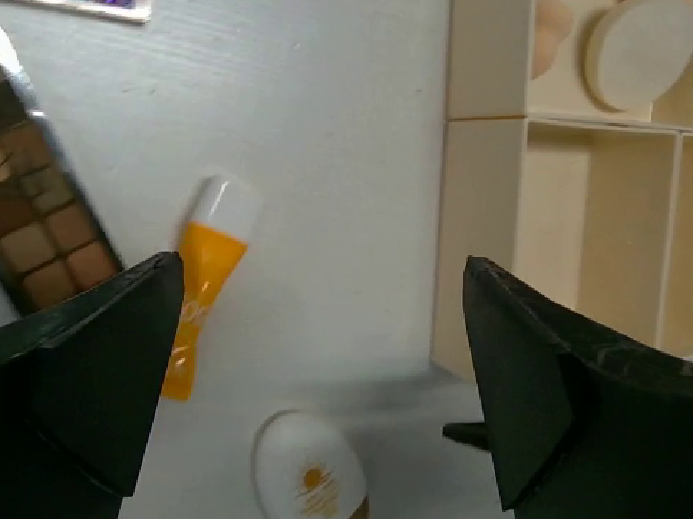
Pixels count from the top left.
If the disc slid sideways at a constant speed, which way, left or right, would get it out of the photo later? Left.
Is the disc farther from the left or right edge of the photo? Left.
